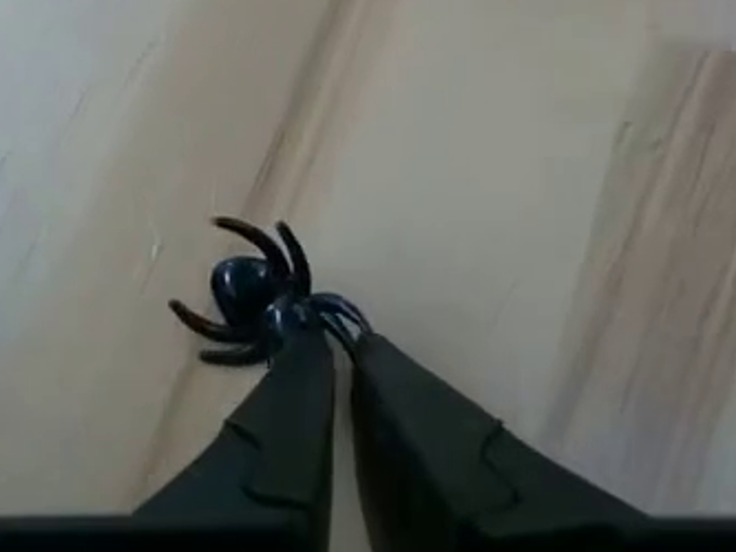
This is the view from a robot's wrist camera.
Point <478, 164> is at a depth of 12 centimetres.
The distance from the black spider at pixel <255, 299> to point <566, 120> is 6 centimetres.
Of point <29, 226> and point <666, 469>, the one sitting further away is point <29, 226>.
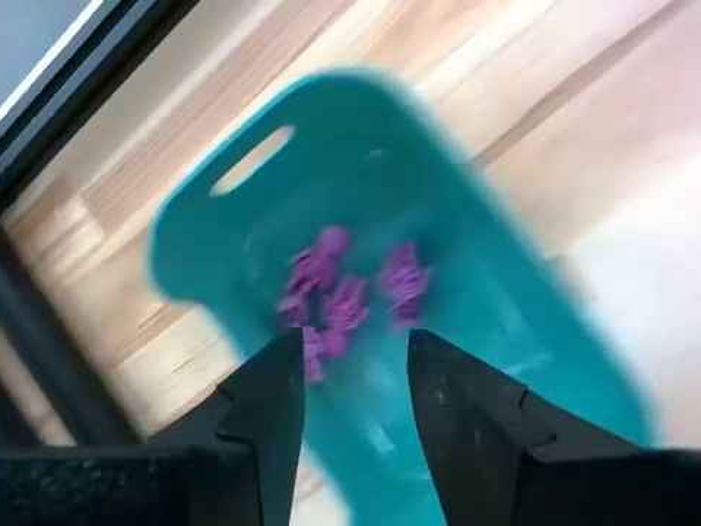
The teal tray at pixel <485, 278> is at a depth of 19 centimetres.
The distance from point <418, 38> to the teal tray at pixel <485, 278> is 10 centimetres.
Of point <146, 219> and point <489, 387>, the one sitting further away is point <146, 219>.
